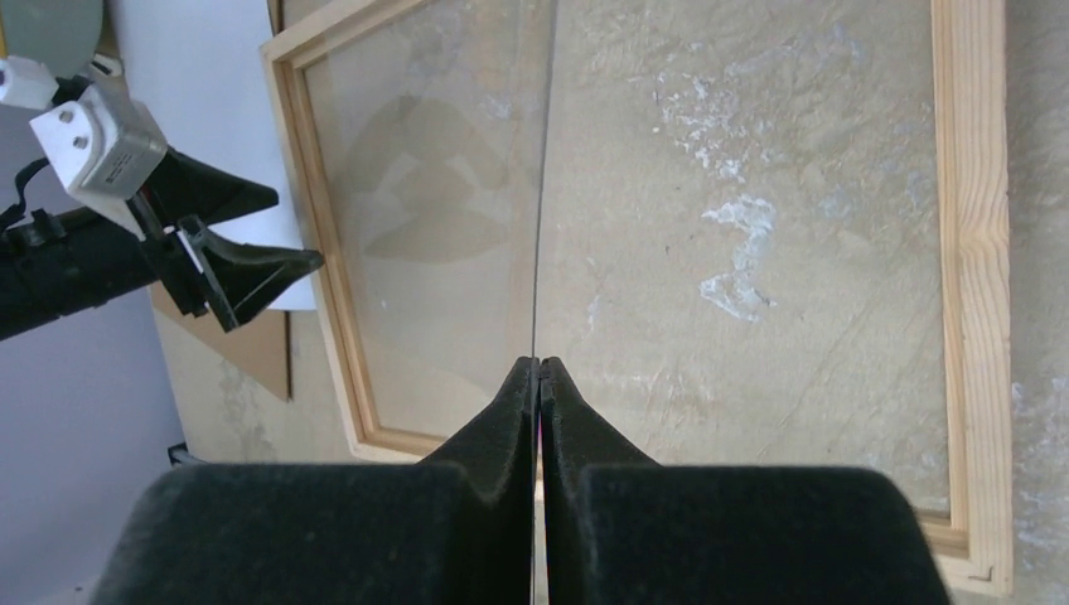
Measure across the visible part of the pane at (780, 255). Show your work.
Actual span ≈ 19.5 cm
Edge pixels: (540, 255), (938, 255)
Apparent span = 938 - 540 = 398 px
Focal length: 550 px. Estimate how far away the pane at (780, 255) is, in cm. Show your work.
Depth = focal length · actual span / apparent span = 550 · 19.5 / 398 = 26.9 cm
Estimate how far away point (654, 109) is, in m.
0.27
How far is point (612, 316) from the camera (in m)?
0.31
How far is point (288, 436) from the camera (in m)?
0.57
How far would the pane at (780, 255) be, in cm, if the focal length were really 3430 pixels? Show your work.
Depth = focal length · actual span / apparent span = 3430 · 19.5 / 398 = 168.1 cm
